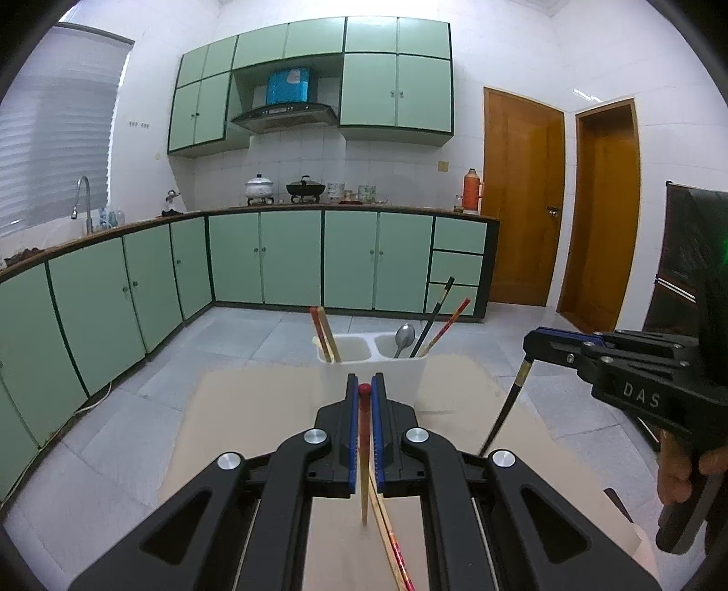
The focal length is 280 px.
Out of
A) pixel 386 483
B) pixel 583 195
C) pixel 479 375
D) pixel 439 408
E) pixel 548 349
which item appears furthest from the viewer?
pixel 583 195

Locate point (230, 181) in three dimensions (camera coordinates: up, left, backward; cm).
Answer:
(118.5, 123.9, -216.8)

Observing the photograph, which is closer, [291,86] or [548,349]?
[548,349]

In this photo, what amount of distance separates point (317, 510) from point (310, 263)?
175.1 cm

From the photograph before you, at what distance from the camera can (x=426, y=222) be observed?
172.0 cm

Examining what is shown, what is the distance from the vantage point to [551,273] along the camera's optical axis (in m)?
2.284

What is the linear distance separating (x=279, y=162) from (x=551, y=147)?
2.497m

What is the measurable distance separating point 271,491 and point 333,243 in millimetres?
1844

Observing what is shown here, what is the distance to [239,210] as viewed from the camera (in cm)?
176.9

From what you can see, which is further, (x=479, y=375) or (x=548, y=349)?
(x=479, y=375)

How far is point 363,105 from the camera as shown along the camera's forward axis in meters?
1.523

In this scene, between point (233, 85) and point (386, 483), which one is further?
point (233, 85)

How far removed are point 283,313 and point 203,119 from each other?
175.5 centimetres

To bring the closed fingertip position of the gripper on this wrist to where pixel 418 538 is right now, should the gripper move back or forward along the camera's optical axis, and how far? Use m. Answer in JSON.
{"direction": "forward", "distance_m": 0.093}

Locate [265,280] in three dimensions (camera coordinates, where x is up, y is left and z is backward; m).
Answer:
(0.211, 0.730, -1.962)

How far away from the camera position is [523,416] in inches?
15.71

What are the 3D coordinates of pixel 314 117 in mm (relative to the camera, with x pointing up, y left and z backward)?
(1443, 375, -1708)

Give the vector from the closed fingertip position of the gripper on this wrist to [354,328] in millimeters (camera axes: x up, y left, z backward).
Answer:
(-89, 65, -1713)

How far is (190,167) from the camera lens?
2049 mm

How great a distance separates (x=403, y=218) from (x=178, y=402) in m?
1.657

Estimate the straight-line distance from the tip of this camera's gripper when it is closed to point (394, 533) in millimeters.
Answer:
235

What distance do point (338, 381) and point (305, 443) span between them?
0.284 metres

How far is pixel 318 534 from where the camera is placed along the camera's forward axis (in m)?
0.225

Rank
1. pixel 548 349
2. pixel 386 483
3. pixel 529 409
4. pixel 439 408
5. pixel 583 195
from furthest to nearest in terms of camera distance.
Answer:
pixel 583 195
pixel 529 409
pixel 439 408
pixel 548 349
pixel 386 483

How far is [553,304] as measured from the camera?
91.97 inches

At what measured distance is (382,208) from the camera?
171.2 cm

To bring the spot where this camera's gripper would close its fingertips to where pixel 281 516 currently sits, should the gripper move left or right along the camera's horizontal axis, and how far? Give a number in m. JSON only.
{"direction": "left", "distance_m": 0.018}
